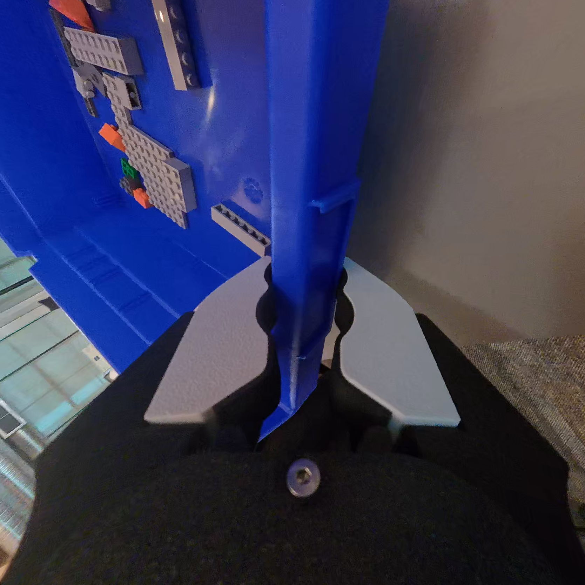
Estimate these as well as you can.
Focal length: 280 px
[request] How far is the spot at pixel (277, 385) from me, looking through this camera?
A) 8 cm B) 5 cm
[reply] A)
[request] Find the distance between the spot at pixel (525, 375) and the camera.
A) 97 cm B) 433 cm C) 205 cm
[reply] A)
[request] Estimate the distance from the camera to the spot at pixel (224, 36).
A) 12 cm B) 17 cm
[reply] A)
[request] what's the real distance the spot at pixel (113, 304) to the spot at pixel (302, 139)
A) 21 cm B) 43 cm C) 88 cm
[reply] A)
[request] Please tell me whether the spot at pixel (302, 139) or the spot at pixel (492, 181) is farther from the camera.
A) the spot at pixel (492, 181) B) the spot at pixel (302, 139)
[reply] A)
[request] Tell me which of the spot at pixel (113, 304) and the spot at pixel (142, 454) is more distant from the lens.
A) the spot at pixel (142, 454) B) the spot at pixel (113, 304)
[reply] B)
